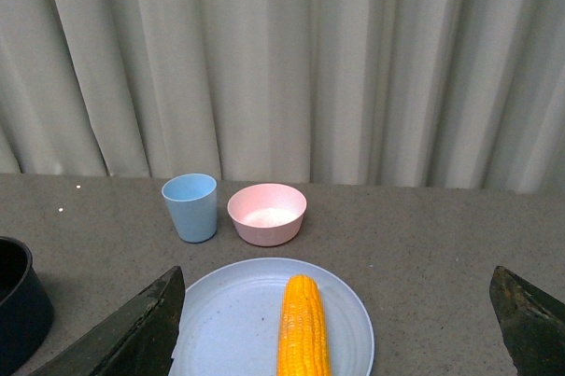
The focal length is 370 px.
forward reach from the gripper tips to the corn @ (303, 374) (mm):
123
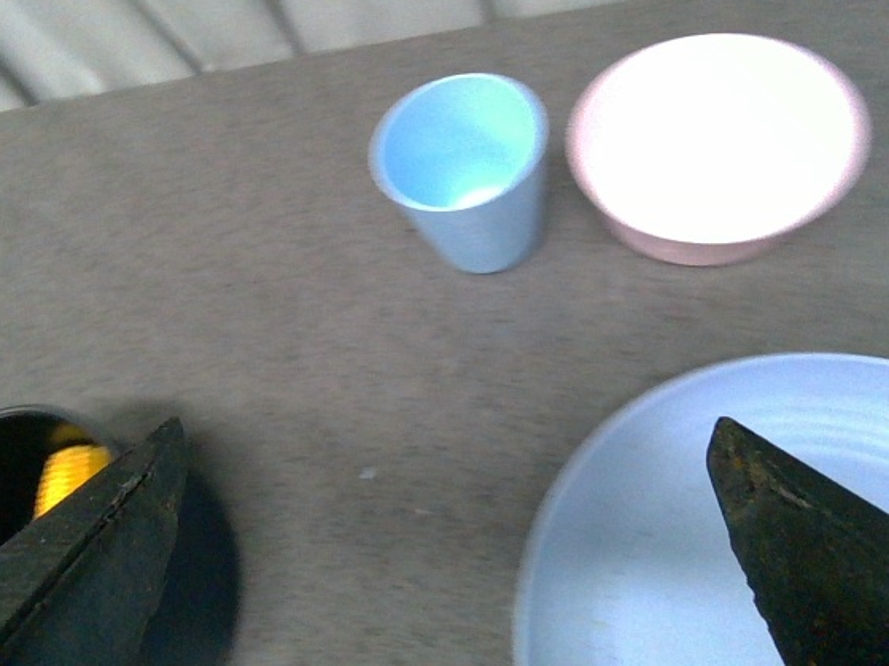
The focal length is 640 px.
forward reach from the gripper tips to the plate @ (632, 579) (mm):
85
